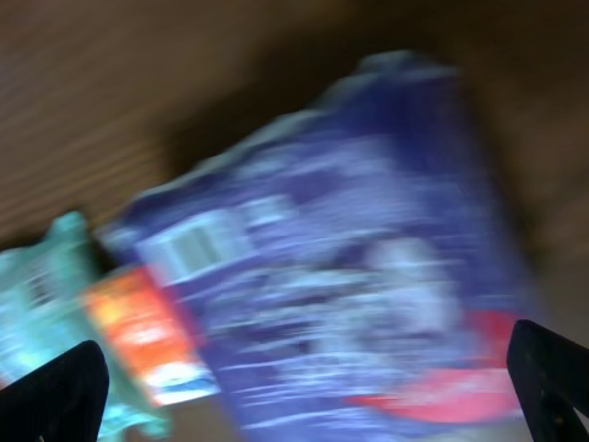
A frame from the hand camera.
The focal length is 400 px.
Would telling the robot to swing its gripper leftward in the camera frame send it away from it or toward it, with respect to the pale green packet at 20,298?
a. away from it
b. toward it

b

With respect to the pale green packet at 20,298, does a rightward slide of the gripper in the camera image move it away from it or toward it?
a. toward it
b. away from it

b

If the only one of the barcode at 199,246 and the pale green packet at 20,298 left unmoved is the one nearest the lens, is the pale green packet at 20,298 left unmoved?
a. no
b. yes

a

